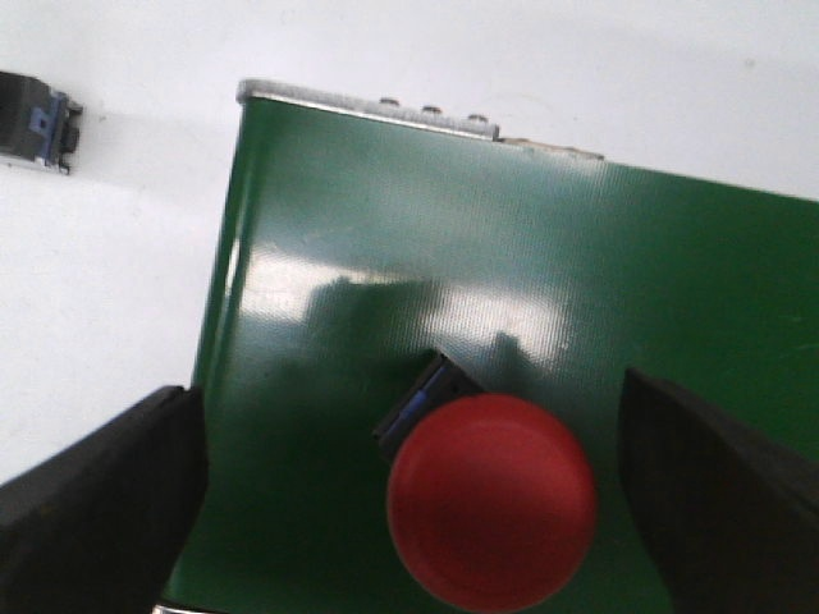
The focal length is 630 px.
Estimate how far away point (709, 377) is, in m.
0.189
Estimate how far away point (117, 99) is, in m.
0.258
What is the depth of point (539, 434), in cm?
11.2
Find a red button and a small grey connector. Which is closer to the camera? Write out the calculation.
Red button: pixel (493, 500), depth ~ 11.1 cm
Small grey connector: pixel (39, 120), depth ~ 23.0 cm
Depths: 11.1 < 23.0
Answer: red button
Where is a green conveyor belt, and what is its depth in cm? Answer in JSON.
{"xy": [512, 282], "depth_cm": 18.9}
